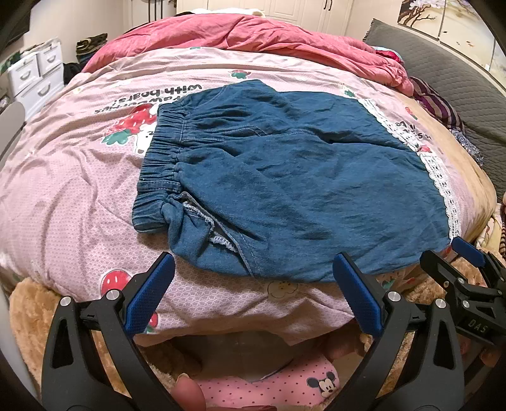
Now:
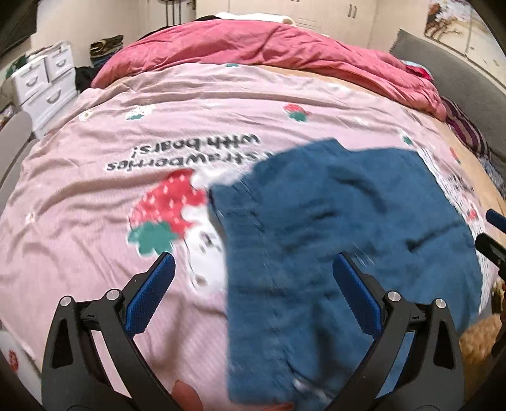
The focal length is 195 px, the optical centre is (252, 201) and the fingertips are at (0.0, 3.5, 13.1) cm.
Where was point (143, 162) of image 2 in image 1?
[120, 105]
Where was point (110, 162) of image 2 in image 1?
[97, 109]
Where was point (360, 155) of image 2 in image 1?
[287, 93]
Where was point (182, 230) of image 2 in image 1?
[137, 131]
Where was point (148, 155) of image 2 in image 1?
[124, 102]
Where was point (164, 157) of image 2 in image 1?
[134, 102]
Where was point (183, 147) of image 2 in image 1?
[148, 96]
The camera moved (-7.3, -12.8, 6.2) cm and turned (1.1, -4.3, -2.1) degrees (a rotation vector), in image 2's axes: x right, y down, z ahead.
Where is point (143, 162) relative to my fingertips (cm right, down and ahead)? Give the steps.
Same point in image 1: (120, 105)
Lens distortion: too large to triangulate
Estimated depth ≈ 22.6 cm
Right of the camera ≈ -14.4 cm
Down from the camera ≈ -5.2 cm
Offset = (right, down, depth) − fingertips = (-14.4, -5.2, 22.6) − (0.0, 3.5, 13.1) = (-14.4, -8.7, 9.5) cm
Would the fingertips close on that exact spot? no
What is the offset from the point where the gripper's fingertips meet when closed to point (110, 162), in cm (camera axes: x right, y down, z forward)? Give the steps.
Same point in image 1: (97, 109)
Lens distortion: too large to triangulate
Estimated depth ≈ 21.9 cm
Right of the camera ≈ -20.1 cm
Down from the camera ≈ -5.7 cm
Offset = (right, down, depth) − fingertips = (-20.1, -5.7, 21.9) − (0.0, 3.5, 13.1) = (-20.1, -9.2, 8.8) cm
Would the fingertips close on that exact spot? no
